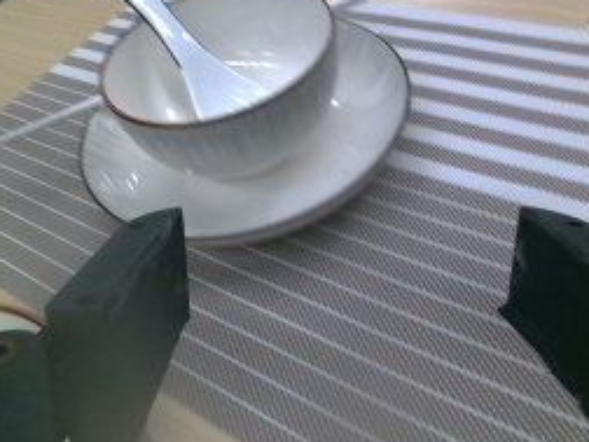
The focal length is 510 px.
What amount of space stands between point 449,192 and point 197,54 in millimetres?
148

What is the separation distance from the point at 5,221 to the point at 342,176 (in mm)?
200

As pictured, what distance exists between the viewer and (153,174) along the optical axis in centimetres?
28.9

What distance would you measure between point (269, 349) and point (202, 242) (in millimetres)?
54

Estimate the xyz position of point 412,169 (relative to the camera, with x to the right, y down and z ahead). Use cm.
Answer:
(6.2, -2.7, 26.4)

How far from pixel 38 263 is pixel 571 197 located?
272 mm

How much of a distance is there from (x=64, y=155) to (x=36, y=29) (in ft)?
0.658

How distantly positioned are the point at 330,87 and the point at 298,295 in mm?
96

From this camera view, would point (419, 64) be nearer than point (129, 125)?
No

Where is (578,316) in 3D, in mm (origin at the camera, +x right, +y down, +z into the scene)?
(45, 15, 80)

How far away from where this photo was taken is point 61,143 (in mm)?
338

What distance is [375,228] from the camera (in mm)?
246

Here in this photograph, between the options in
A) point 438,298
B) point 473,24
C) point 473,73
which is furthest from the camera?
point 473,24

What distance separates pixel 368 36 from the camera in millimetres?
292

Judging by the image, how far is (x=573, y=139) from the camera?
0.838 feet

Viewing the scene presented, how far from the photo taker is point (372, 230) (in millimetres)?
245

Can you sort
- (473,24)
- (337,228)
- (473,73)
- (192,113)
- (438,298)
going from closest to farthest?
(438,298) → (337,228) → (192,113) → (473,73) → (473,24)

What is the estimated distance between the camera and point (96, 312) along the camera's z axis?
6.6 centimetres

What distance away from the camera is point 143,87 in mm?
271

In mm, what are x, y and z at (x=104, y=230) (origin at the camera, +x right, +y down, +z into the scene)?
(-104, 5, 281)

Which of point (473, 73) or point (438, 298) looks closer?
point (438, 298)

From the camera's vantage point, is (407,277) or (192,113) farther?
(192,113)

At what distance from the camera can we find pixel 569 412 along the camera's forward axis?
0.588 ft
